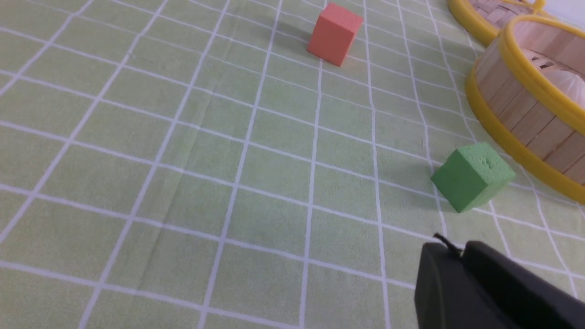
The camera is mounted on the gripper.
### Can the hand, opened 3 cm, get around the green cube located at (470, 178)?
no

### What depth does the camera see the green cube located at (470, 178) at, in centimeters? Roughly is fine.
Around 29 cm.

